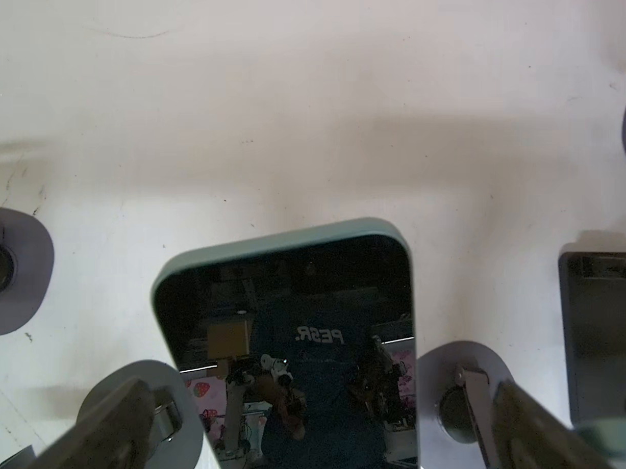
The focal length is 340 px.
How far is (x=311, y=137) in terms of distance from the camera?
256 millimetres

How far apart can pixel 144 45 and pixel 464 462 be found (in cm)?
36.9

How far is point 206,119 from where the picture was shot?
259 mm

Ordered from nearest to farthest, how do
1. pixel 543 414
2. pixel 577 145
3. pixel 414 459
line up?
pixel 543 414
pixel 414 459
pixel 577 145

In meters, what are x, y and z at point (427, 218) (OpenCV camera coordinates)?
(0.085, -0.012, 0.250)

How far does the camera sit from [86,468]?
7.4cm

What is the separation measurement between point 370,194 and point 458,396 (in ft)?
0.460

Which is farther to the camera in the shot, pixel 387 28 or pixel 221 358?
pixel 387 28

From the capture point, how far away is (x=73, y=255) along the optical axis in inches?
10.03

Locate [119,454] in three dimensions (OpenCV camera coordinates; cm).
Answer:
(-4.5, 4.8, 8.6)

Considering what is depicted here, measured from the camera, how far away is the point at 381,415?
0.391ft

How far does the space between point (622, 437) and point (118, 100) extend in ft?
1.049

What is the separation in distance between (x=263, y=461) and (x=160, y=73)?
25.7 cm

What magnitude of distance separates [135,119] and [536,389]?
34.4 centimetres

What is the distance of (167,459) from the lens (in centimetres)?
24.2

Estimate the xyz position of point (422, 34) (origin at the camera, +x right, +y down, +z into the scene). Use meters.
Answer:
(0.088, -0.150, 0.259)

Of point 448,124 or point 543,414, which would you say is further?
point 448,124

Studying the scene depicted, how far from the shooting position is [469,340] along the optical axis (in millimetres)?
243

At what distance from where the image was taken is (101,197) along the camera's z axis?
257mm

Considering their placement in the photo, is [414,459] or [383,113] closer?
[414,459]

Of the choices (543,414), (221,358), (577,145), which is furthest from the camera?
(577,145)

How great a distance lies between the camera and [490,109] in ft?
0.832

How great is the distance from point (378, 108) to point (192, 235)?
16.6 centimetres
